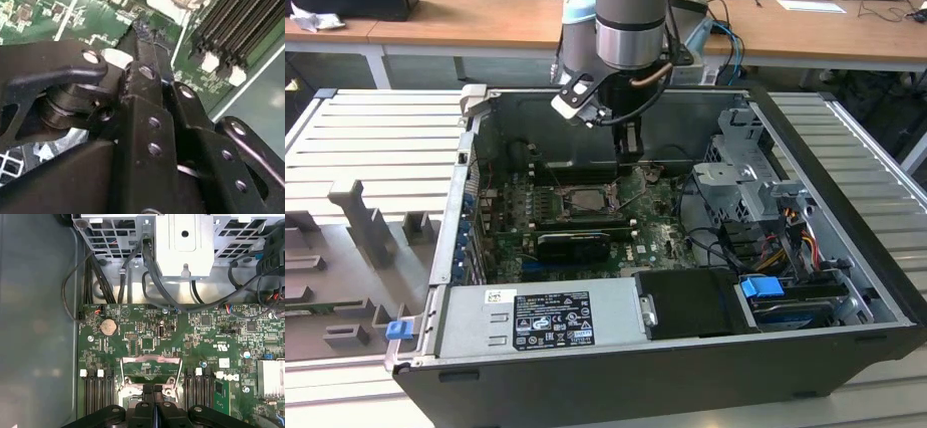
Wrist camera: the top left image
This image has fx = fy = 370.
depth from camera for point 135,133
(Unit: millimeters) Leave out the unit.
85

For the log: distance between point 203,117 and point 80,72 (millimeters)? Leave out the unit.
44

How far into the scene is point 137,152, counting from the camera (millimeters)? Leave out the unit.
80

